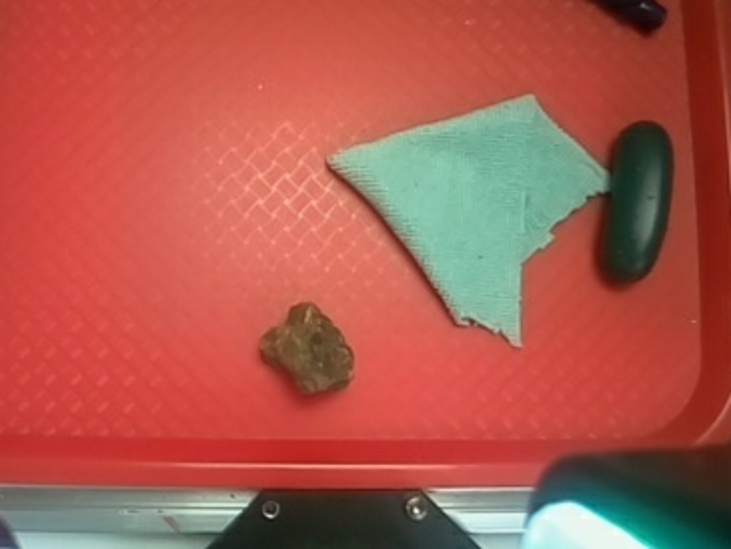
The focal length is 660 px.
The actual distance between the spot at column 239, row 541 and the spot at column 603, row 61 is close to 26.9 cm.
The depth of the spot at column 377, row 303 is 28.9 cm.
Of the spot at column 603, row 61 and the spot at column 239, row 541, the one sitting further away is the spot at column 603, row 61.
